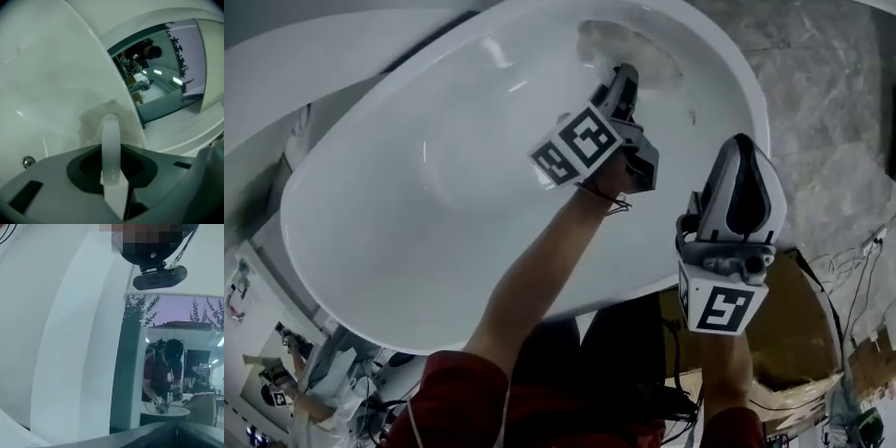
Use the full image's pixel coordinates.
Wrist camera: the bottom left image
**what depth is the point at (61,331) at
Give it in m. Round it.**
~0.50 m

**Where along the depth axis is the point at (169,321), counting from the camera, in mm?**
~860 mm

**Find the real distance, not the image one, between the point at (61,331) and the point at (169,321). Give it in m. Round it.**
~0.64 m

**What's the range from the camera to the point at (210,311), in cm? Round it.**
~76 cm

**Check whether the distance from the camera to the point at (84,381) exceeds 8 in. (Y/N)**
Y

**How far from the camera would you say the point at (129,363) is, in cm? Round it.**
~85 cm

